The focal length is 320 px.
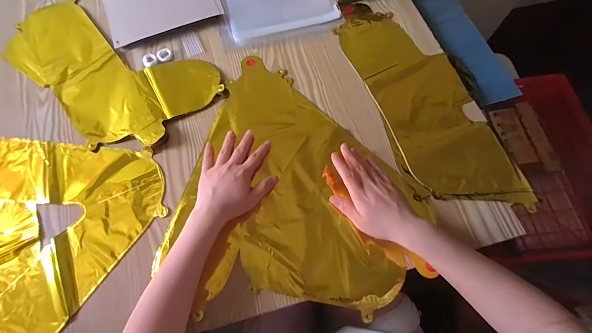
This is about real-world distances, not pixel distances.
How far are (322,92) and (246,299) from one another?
35.2 cm

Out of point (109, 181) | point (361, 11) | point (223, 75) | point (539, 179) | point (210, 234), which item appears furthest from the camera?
point (539, 179)

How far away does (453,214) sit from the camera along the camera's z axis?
485 millimetres

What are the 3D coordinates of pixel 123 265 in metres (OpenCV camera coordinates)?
(-0.248, 0.142, 0.443)

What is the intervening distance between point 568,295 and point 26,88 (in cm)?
116.6

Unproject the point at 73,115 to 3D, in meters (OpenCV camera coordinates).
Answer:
(-0.376, -0.086, 0.513)

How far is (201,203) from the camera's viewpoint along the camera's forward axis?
43.2 centimetres

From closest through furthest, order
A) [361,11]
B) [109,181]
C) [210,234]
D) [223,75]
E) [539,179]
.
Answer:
1. [210,234]
2. [109,181]
3. [223,75]
4. [361,11]
5. [539,179]

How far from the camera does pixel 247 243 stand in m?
0.453

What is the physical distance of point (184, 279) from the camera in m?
0.393

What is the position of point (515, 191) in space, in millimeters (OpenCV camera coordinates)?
(325, 37, 502)

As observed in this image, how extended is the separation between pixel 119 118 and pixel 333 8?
0.440 meters

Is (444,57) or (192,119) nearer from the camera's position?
(192,119)

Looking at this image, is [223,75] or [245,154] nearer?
[245,154]

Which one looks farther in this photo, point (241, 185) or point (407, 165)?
point (407, 165)

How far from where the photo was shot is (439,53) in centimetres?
58.5

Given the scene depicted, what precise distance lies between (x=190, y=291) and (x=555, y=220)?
0.992 metres

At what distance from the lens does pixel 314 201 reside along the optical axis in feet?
1.572

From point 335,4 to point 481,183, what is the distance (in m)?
0.409

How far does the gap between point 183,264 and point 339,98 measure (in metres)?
0.360

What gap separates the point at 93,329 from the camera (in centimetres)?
41.0

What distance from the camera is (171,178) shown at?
0.492m

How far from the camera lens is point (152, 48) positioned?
0.578 metres
